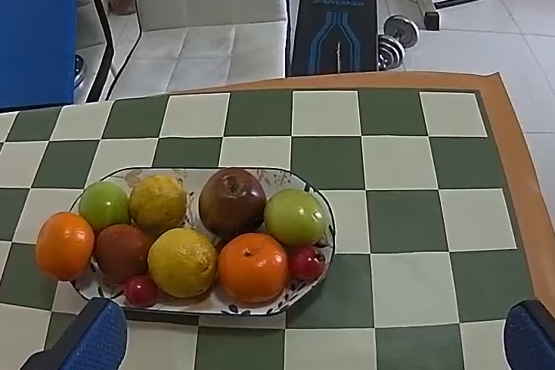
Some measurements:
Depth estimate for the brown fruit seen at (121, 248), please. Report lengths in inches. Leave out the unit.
15.0

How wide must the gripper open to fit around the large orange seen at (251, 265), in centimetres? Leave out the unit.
5.9

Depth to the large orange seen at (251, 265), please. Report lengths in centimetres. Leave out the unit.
37.5

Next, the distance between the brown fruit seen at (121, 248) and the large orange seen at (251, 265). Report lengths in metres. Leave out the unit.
0.118

